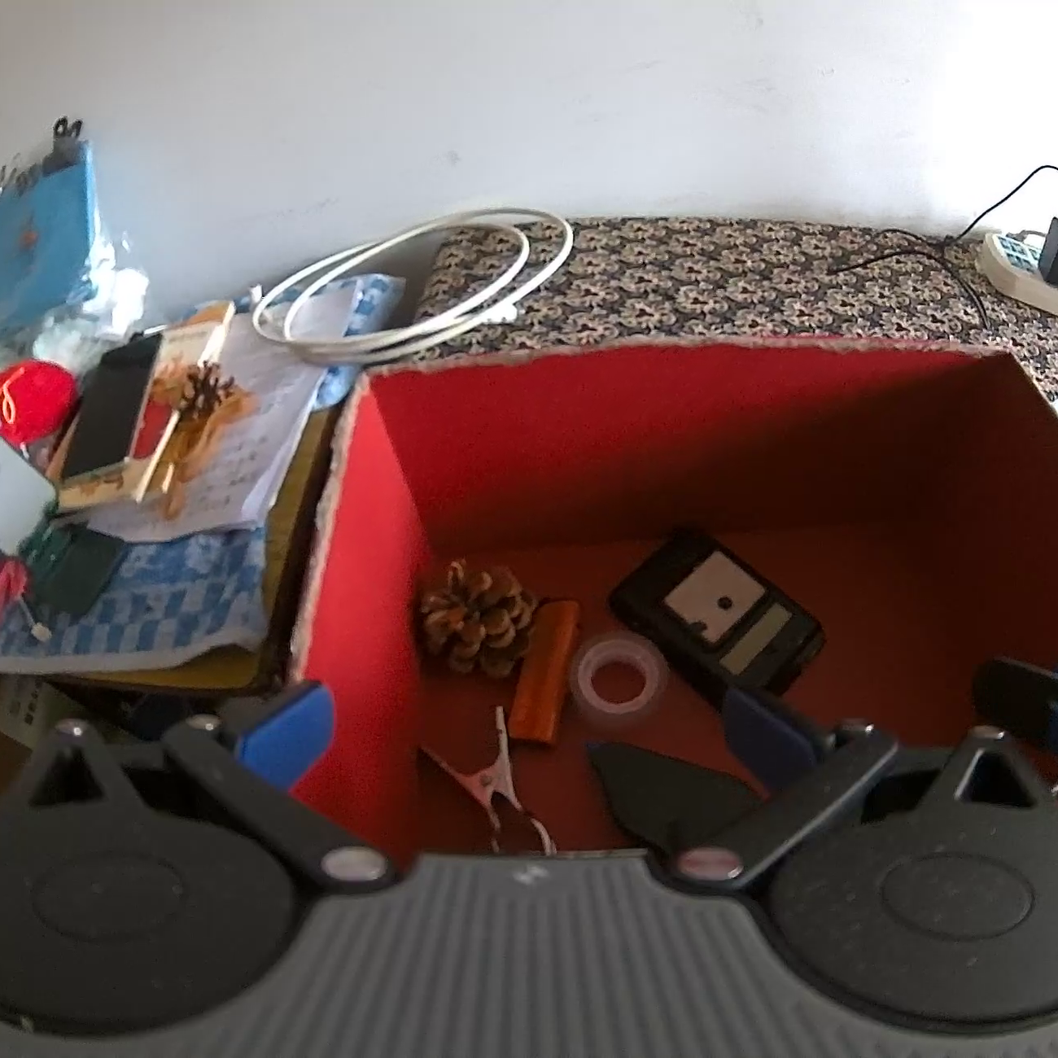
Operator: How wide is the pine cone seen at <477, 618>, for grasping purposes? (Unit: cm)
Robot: I'd put it at 5.0 centimeters.
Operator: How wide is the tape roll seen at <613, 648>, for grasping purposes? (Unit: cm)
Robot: I'd put it at 4.3 centimeters.
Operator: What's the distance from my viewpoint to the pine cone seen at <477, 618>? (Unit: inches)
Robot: Maybe 10.4 inches.
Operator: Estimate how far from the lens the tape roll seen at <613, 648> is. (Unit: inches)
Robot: 10.7 inches.
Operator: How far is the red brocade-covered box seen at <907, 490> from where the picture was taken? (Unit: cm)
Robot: 28.8 centimeters from the camera.
